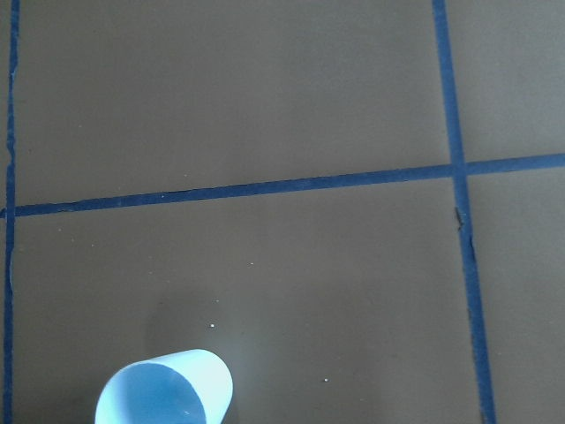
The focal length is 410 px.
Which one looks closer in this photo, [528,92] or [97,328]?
[528,92]

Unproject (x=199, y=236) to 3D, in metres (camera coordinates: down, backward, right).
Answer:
(0.022, -0.348, -0.072)

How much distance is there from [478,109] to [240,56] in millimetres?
202

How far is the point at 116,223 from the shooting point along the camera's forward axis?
0.363m

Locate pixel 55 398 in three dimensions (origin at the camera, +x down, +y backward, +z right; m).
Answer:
(0.165, -0.357, -0.201)

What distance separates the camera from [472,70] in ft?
1.056

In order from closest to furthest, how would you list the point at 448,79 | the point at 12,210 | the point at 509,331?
the point at 509,331 < the point at 448,79 < the point at 12,210

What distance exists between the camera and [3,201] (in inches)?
15.19

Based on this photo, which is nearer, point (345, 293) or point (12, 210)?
point (345, 293)

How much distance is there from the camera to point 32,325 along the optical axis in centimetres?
36.8

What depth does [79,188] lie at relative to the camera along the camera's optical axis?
0.373 m

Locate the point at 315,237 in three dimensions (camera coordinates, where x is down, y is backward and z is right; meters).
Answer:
(0.021, -0.331, 0.026)

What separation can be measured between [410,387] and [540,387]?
9.1 cm

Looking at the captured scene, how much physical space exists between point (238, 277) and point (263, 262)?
0.024 metres

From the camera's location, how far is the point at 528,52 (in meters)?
0.316

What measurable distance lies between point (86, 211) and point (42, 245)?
0.053 m

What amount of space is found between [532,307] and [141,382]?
28.9 centimetres

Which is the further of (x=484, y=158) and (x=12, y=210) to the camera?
(x=12, y=210)

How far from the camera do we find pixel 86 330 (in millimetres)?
358

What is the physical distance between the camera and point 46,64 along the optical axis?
0.392 metres

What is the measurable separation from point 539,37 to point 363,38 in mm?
135

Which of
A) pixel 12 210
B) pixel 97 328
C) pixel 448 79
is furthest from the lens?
pixel 12 210

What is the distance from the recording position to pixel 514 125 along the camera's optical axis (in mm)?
312
